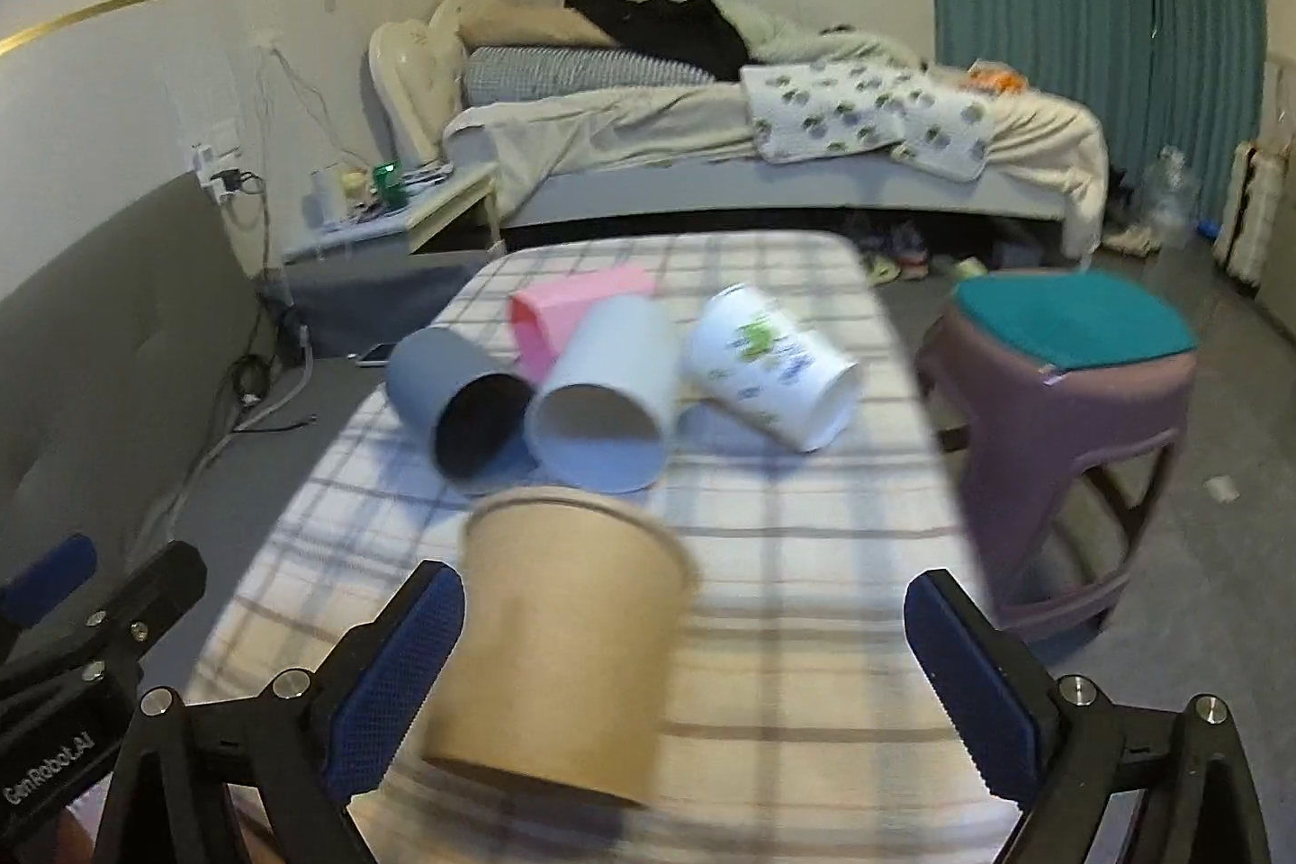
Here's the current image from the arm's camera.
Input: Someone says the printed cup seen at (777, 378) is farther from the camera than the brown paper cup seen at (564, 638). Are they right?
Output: yes
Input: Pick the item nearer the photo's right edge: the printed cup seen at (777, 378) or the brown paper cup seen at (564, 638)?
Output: the printed cup
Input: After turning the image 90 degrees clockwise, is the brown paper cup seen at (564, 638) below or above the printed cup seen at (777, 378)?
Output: above
